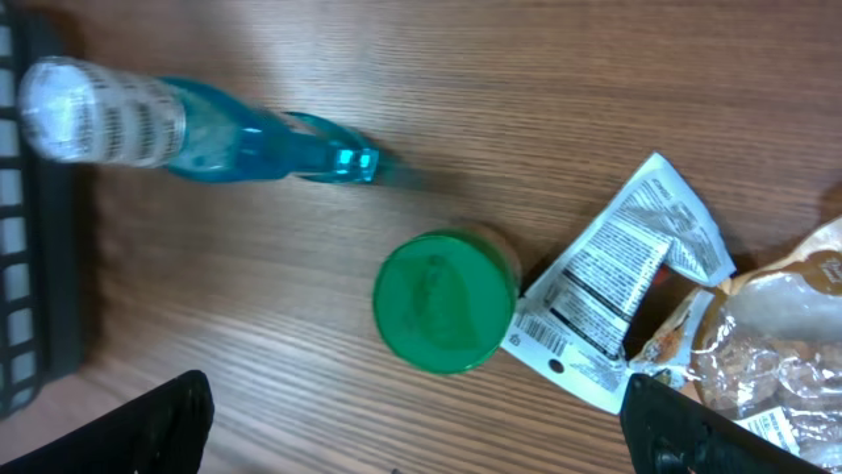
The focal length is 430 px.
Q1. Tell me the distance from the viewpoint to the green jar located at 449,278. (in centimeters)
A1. 19.3 cm

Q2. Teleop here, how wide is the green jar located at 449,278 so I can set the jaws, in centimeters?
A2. 6.6 cm

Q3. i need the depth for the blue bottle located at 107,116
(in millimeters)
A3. 129 mm

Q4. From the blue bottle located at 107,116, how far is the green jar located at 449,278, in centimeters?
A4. 13.8 cm

